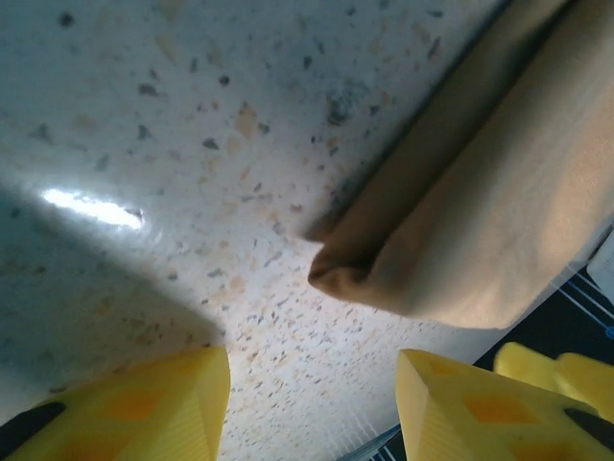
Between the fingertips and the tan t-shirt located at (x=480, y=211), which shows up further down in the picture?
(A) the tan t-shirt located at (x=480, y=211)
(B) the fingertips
B
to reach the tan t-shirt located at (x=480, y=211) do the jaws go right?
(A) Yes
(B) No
A
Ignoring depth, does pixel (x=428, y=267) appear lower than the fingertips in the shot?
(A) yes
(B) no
B
